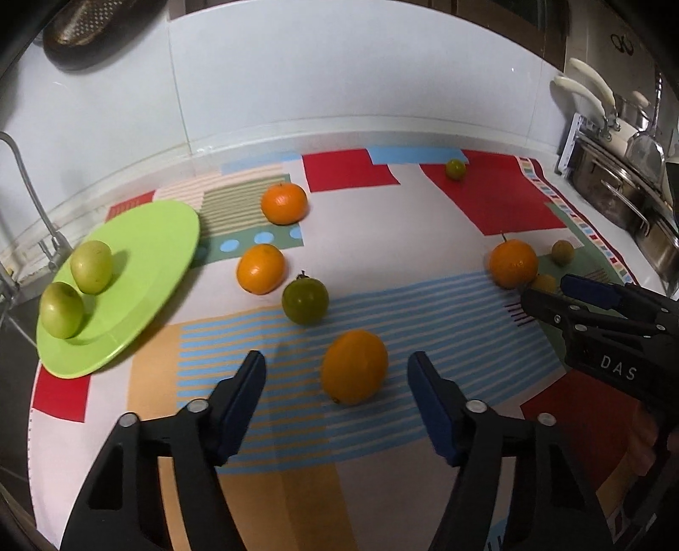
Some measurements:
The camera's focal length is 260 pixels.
How far back from the lens is point (162,282)? (Unit: mm) Answer in a sentence. That's 165 mm.
How far back from the lens is point (188,362)? (Unit: mm) Answer in a sentence. That's 139 mm.
How far back from the lens is point (382,361)? (Unit: mm) Answer in a sentence. That's 119 mm.
How far back from the lens is point (483,341)? (Unit: mm) Answer in a sentence. That's 148 mm.
How far back from the lens is point (553,210)? (Unit: mm) Answer in a sentence. That's 267 mm.
How far back from the lens is point (148,267)? (Unit: mm) Answer in a sentence. That's 189 mm.
Could you estimate how far point (220,213) is from the camera? (Unit: mm) Answer in a sentence. It's 244 mm away.
